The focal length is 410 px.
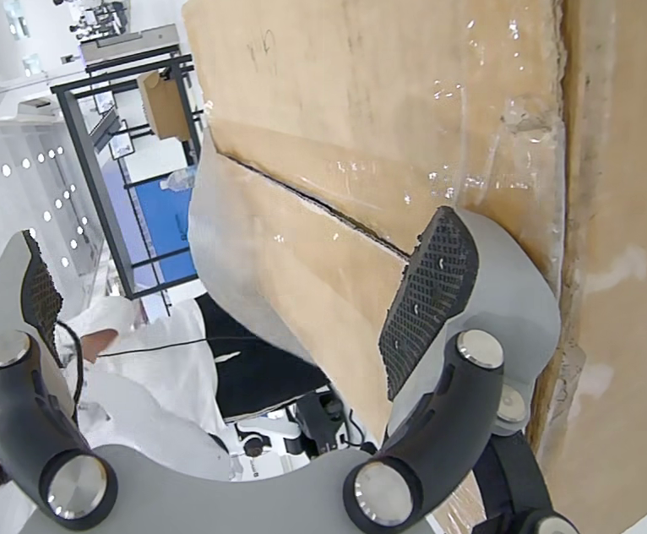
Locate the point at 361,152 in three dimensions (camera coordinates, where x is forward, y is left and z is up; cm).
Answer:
(13.4, -1.1, 3.8)

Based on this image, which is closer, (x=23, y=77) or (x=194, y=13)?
(x=194, y=13)

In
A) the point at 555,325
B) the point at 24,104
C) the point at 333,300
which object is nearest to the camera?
the point at 555,325

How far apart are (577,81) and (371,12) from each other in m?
0.06

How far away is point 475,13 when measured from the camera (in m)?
0.08

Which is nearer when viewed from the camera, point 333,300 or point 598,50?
point 598,50

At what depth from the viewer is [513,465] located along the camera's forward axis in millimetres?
85

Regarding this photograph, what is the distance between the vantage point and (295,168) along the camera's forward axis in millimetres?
191

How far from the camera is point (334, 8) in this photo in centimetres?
11.2

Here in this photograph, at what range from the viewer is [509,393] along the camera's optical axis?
8.9 centimetres

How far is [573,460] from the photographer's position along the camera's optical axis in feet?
0.40

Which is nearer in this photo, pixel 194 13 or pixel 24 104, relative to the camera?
pixel 194 13

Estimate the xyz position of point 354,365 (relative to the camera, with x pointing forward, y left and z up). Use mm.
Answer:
(214, -12, -49)

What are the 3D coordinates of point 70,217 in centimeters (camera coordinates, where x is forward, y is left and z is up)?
(554.3, 391.1, 70.8)

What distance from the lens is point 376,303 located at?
6.57 inches

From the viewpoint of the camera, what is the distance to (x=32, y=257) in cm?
9.3

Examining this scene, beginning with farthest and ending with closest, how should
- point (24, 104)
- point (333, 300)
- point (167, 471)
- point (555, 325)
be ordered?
point (24, 104), point (333, 300), point (555, 325), point (167, 471)

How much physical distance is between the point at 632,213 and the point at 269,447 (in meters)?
3.12

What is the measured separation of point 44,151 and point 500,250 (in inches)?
276.09

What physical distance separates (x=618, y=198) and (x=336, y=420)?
2778 mm

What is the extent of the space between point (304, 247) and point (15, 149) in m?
6.87

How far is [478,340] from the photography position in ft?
0.27

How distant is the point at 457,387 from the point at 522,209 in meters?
0.04
